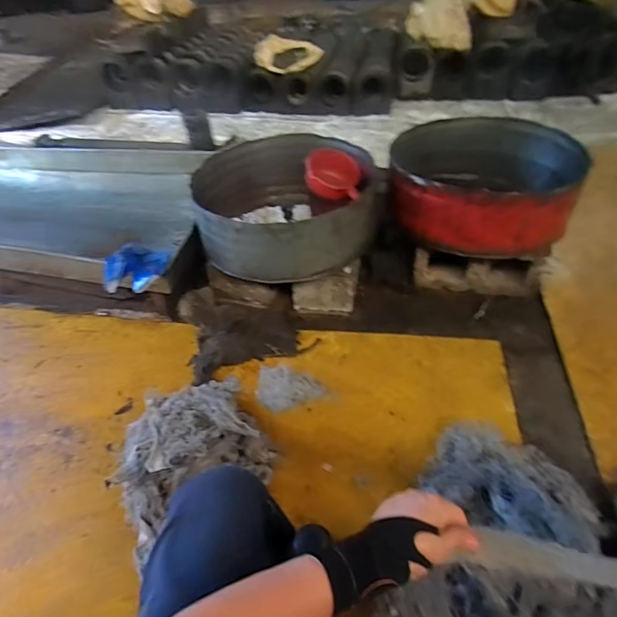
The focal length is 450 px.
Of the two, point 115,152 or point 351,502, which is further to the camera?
point 115,152

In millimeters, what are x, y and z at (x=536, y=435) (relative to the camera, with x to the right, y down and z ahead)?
(524, 292, 1034)

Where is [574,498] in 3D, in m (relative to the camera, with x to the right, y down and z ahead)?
(0.492, 0.351, 0.833)

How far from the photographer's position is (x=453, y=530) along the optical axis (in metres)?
0.445

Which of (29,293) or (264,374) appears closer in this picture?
(264,374)

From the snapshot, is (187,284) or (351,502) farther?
(187,284)

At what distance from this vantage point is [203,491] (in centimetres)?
49.9

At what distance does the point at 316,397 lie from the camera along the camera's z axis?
113.5 cm

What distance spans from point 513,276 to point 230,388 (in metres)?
0.896

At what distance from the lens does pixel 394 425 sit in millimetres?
1074

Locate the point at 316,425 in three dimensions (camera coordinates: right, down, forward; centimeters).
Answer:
(2.0, 28.2, 108.5)

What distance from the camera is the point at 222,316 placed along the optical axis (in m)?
1.304

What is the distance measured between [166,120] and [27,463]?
2.131 m

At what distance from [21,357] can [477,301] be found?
1354mm

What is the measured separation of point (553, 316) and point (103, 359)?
129.7 cm

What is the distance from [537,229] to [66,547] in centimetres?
134.8

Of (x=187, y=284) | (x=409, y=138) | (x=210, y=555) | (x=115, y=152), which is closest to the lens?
(x=210, y=555)

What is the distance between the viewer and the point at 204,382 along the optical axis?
1.165m

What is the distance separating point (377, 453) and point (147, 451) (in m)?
0.494

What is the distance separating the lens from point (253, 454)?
995mm

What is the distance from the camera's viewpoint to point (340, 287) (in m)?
1.294

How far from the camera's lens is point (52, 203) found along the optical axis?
1.674 meters

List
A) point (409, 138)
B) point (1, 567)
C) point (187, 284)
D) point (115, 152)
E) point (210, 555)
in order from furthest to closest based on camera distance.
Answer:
point (115, 152), point (409, 138), point (187, 284), point (1, 567), point (210, 555)
